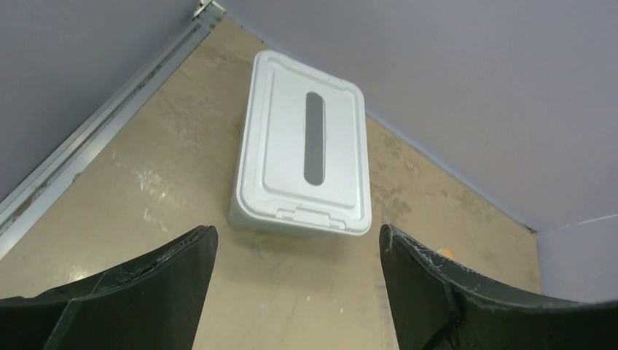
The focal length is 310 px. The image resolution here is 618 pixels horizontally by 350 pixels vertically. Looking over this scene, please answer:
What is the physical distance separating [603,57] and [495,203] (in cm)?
48.7

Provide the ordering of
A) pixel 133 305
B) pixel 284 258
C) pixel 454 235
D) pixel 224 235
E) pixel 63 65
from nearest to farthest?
pixel 133 305 < pixel 63 65 < pixel 224 235 < pixel 284 258 < pixel 454 235

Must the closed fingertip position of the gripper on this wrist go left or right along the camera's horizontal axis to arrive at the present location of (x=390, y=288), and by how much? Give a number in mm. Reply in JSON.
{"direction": "right", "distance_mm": 39}

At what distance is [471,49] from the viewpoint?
0.620 metres

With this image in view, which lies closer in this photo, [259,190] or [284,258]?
[259,190]

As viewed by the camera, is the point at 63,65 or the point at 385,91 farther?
the point at 385,91

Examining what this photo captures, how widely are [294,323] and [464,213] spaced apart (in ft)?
1.885

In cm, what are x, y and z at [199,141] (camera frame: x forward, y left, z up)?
(56.1, 20.5, 6.5)

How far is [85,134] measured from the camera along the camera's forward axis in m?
0.489

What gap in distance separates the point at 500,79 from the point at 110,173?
751 mm

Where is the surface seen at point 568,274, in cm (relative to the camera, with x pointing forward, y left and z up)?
(87.5, -71.9, -27.3)

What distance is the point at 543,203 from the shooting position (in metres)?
0.904

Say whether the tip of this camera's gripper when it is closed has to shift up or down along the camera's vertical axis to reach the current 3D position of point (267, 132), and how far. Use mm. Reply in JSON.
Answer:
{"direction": "up", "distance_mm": 91}

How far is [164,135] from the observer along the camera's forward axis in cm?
53.5

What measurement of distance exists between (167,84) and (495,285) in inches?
24.40

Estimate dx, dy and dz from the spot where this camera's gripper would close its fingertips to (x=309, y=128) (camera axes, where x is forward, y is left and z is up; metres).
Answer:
(0.344, -0.001, 0.102)

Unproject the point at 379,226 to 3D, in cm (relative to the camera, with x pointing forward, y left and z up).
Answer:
(69.1, -14.5, -10.7)

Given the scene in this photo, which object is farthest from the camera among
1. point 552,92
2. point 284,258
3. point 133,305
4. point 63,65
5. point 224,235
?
point 552,92

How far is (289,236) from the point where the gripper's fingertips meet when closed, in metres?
0.439

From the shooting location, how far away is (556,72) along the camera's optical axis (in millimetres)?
605

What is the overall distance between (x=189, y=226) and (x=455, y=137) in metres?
0.670

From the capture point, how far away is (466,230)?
2.722 ft

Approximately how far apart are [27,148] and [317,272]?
1.538ft

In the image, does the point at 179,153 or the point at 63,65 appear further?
the point at 179,153

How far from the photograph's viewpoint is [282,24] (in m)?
0.704

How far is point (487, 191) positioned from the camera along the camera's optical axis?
92.7 centimetres

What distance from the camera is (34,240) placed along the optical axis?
0.403 metres
